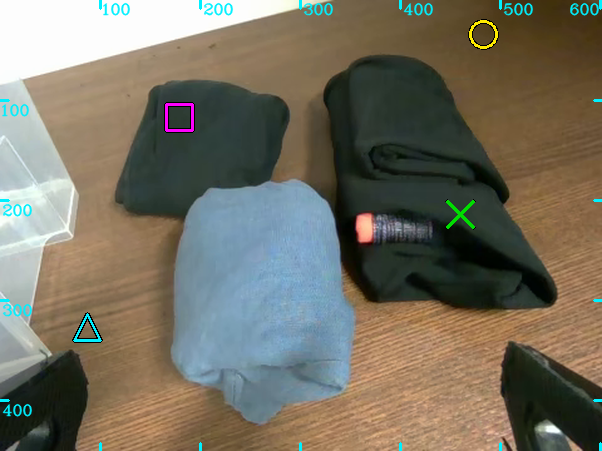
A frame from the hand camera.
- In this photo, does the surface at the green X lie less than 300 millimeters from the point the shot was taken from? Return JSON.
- {"result": true}
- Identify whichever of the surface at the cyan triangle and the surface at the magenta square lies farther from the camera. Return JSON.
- {"result": "surface at the magenta square"}
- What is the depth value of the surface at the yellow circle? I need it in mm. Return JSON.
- {"result_mm": 492}
